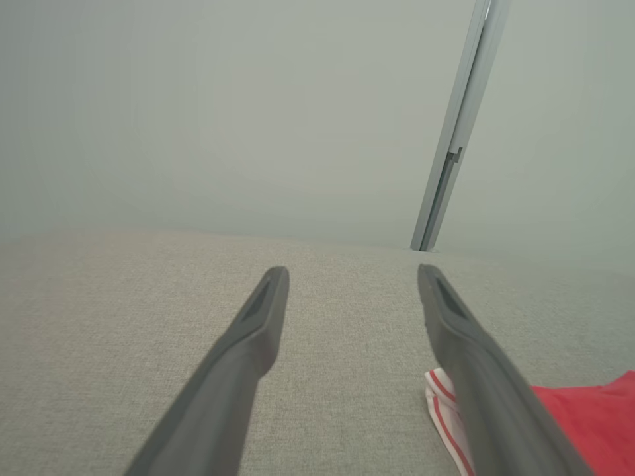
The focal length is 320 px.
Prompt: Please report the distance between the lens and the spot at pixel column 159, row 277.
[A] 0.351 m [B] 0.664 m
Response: A

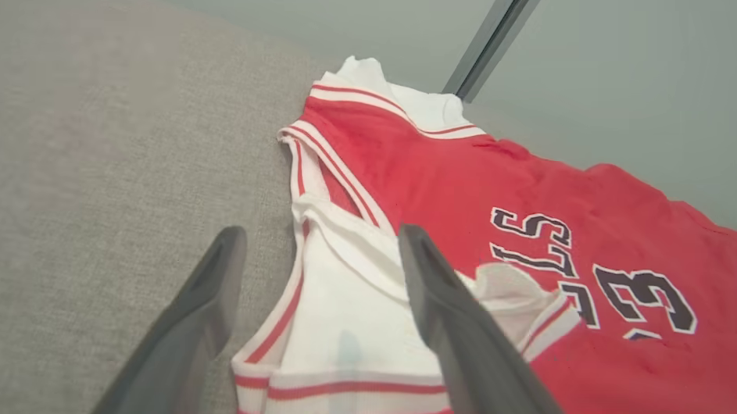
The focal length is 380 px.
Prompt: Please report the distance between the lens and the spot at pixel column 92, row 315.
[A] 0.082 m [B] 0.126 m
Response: B

